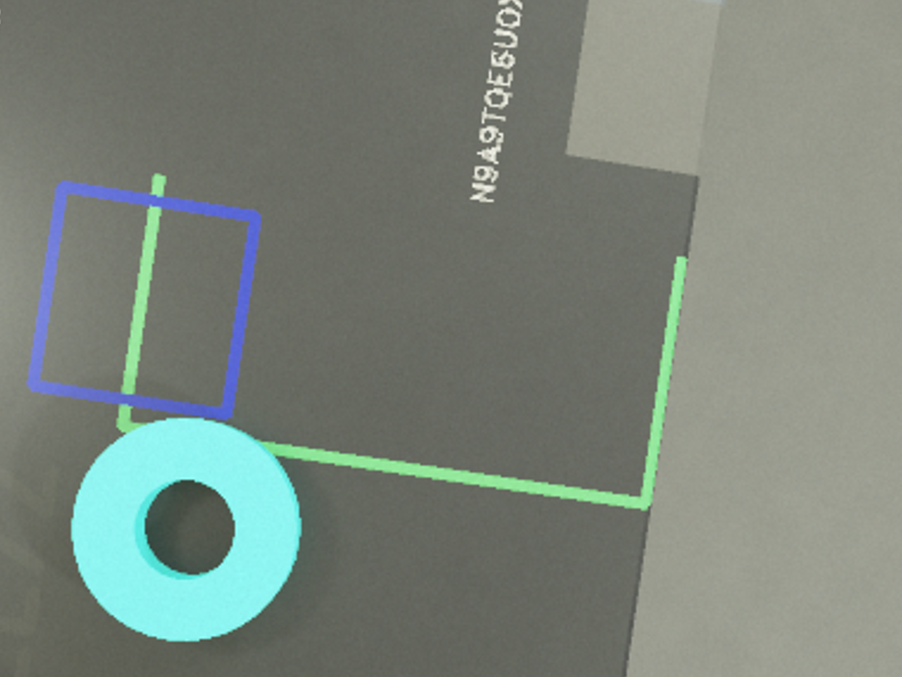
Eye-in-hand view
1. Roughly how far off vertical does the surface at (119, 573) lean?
Approx. 90 deg
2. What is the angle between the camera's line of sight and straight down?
Approx. 5 deg
